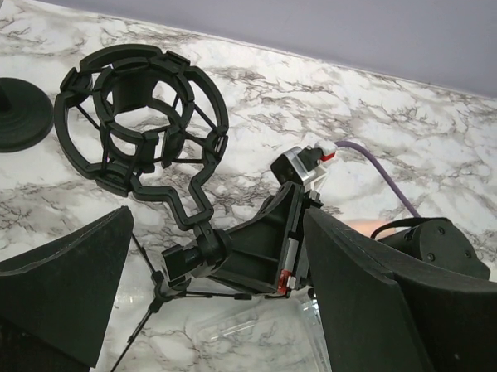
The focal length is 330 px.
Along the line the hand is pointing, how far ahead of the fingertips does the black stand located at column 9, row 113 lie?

Around 24.7cm to go.

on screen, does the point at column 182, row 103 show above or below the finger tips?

In the photo, the point at column 182, row 103 is above the finger tips.

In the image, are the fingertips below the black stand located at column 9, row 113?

Yes.

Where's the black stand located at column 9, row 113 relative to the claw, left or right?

left

